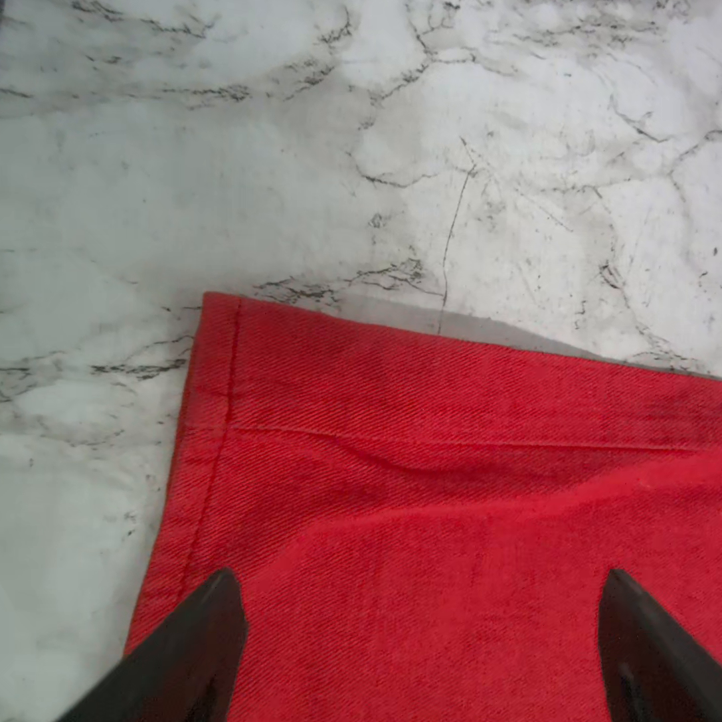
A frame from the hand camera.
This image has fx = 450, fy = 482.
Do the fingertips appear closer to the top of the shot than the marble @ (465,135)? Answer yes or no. No.
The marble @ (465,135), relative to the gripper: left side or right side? Right!
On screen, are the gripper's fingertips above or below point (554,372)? In the photo, the gripper's fingertips are below point (554,372).
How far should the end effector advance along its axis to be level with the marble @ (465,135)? 5.9 in ahead.
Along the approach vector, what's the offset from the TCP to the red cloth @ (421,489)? Roughly 2.6 in.
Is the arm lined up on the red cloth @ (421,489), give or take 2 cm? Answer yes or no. No.
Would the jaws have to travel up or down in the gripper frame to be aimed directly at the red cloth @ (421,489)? It's down.
